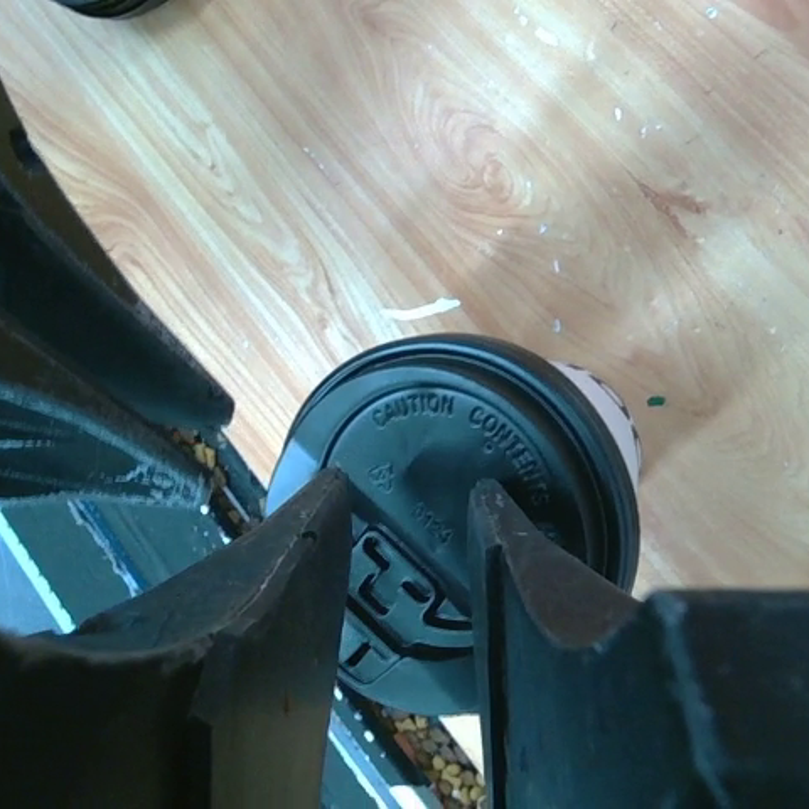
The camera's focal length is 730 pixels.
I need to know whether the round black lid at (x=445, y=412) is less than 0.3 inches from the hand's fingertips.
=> No.
